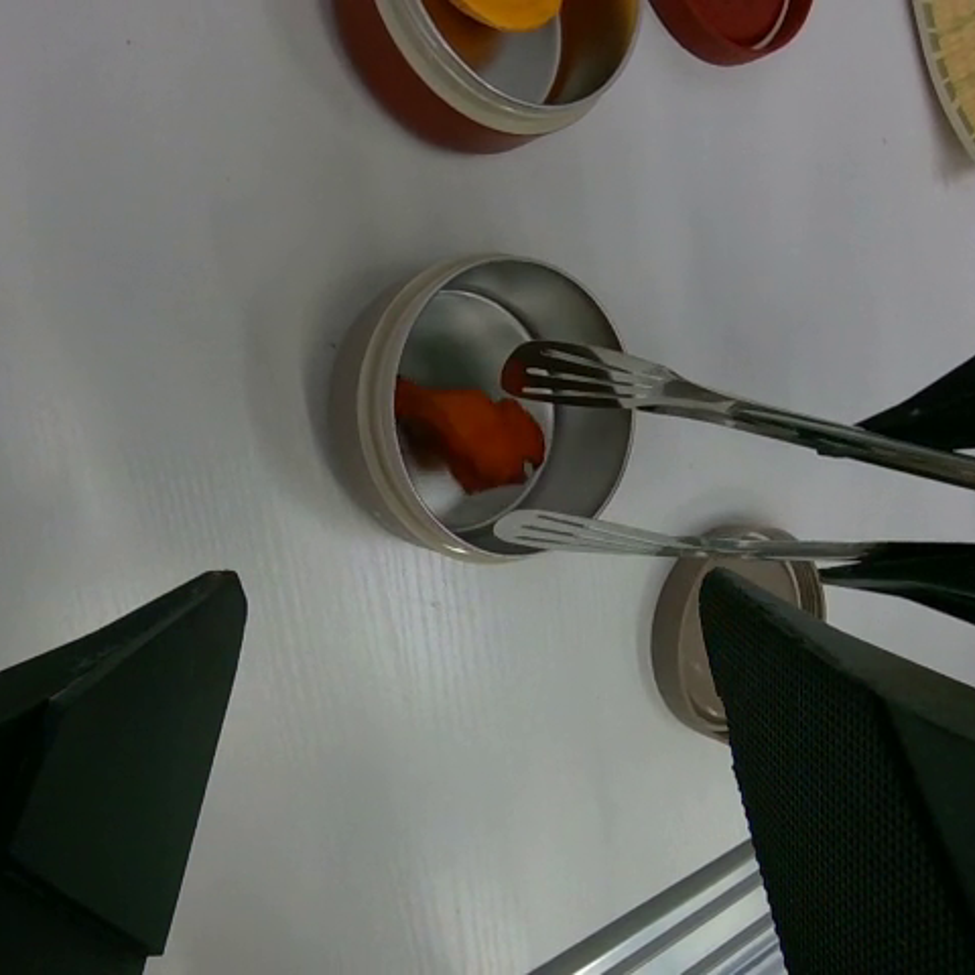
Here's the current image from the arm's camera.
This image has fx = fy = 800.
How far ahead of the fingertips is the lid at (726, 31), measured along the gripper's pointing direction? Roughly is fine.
around 35 cm
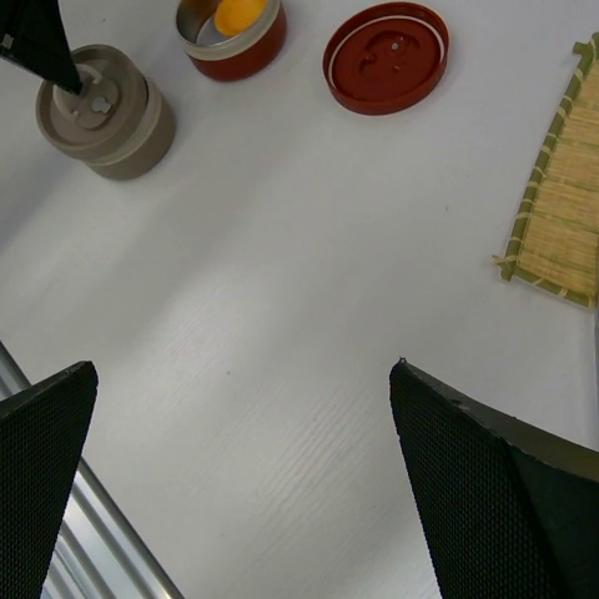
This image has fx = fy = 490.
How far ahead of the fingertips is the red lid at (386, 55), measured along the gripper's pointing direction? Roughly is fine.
around 41 cm
